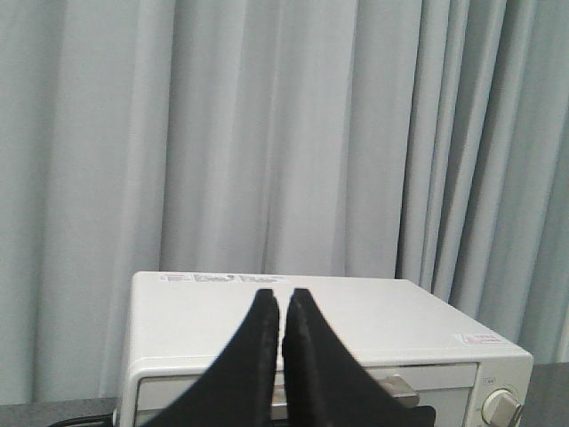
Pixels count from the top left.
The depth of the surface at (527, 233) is 0.797 meters.
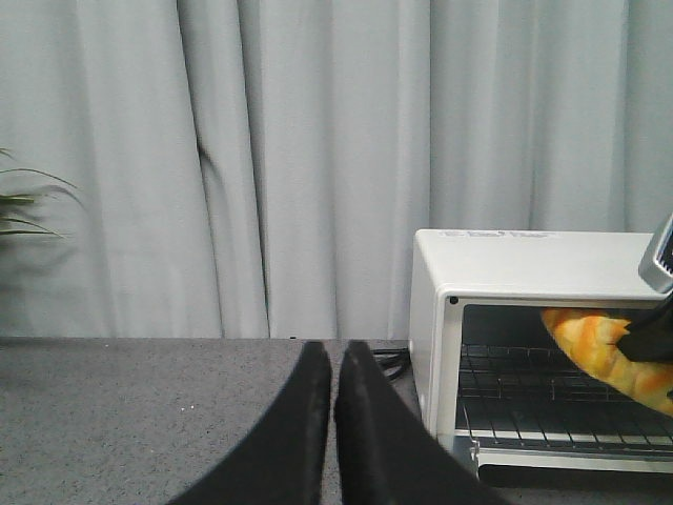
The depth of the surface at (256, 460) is 0.068 meters.
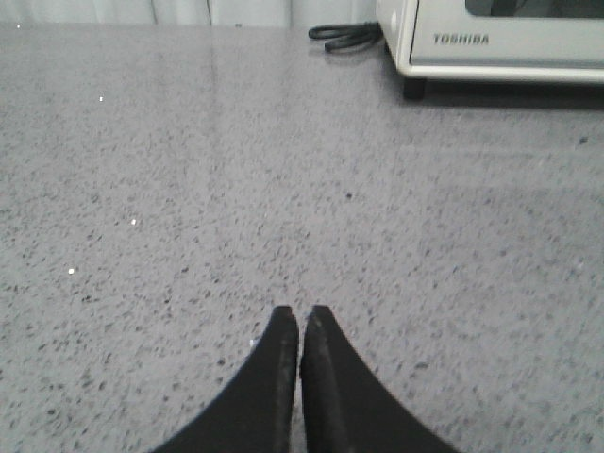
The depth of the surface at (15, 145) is 0.322 meters.
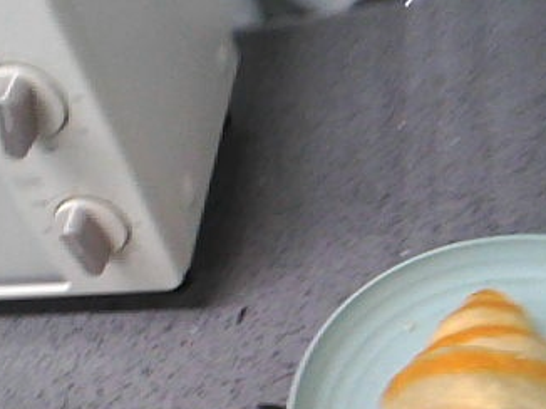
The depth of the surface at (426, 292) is 0.400 meters.
